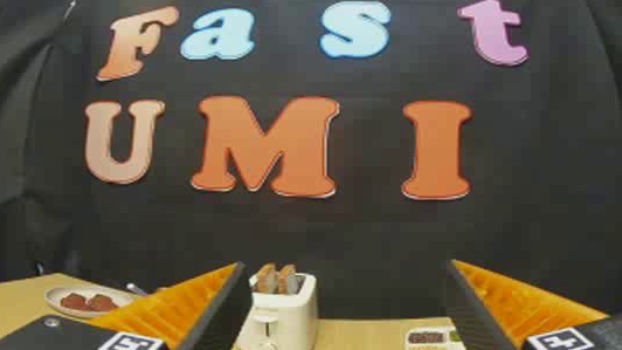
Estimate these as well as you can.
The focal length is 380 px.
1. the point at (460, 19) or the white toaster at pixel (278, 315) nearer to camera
The white toaster at pixel (278, 315).
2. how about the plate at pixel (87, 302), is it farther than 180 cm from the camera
Nope.
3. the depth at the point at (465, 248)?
85.8 cm.
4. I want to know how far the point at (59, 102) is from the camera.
121.5 cm.
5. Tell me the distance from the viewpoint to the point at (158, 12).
114.3 cm.
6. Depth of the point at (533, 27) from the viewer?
88.0 cm.
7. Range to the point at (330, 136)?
94.9 cm.
